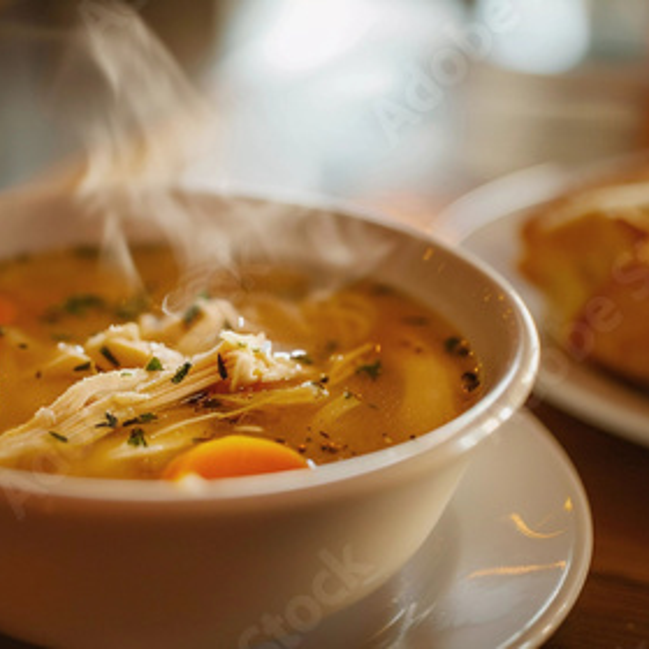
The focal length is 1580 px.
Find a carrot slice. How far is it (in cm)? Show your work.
Pixel: (232, 457)
Opposite edges: (165, 467), (300, 455)
Size in pixels = √((300 - 165)² + (467 - 455)²) = 136 px
Physical size ≈ 2.8 cm
Distance from the camera = focal length · physical size / size in pixels = 1580 · 2.8 / 136 = 32.5 cm
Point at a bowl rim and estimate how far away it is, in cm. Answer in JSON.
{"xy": [119, 487], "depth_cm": 28.4}
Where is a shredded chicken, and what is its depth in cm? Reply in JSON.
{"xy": [137, 390], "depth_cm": 36.6}
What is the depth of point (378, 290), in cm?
42.0
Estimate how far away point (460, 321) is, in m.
0.390
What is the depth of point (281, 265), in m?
0.446
